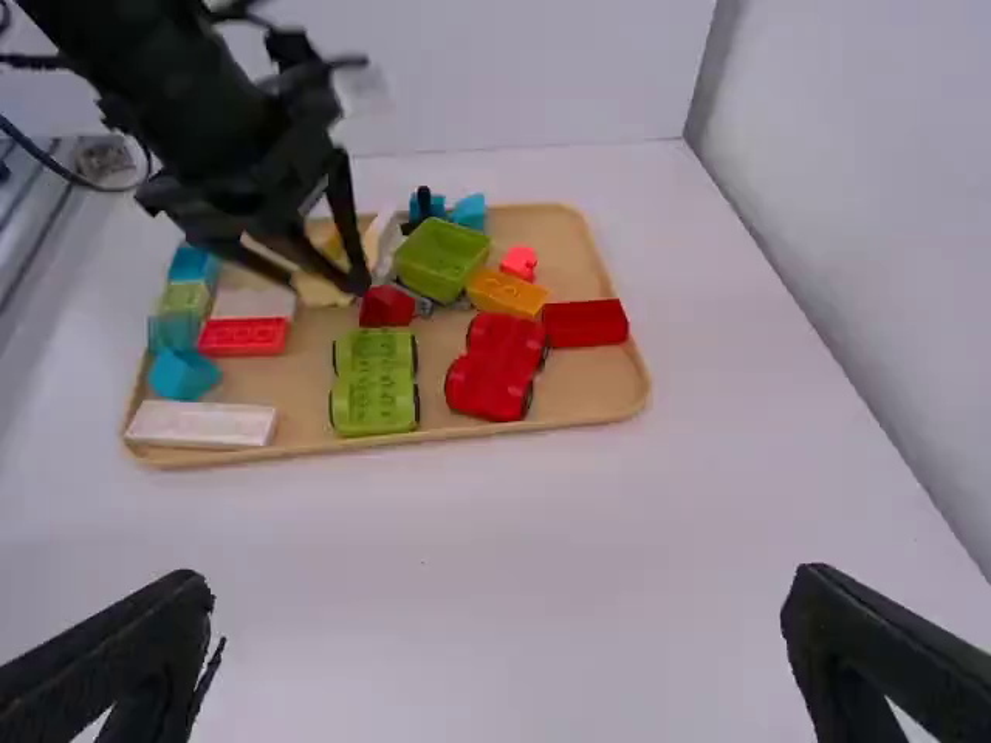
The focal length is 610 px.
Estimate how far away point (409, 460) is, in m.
0.421
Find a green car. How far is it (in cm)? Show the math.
Position in the image: (373, 401)
Edge pixels: (335, 384), (412, 380)
Size in the image = sqrt((412 - 335)^2 + (384 - 380)^2) = 77 px
Real size: about 5.4 cm
Depth = focal length * real size / size in the image = 610 * 5.4 / 77 = 42.8 cm
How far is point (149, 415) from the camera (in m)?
0.423
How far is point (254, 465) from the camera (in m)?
0.415
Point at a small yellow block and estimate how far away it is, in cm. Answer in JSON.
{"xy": [493, 290], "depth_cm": 49.9}
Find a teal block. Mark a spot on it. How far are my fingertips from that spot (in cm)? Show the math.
Where the fingertips would meet: pixel (501, 601), depth: about 9.5 cm
Teal block: pixel (180, 375), depth: about 42.9 cm
Forward = object depth - fingertip depth = 42.9 - 9.5 = 33.4 cm
Right of the fingertips: about -22.6 cm
Down from the fingertips: about -3.7 cm
Distance = sqrt(forward^2 + right^2 + down^2) = sqrt(33.4^2 + (-22.6)^2 + (-3.7)^2) = 40.5 cm
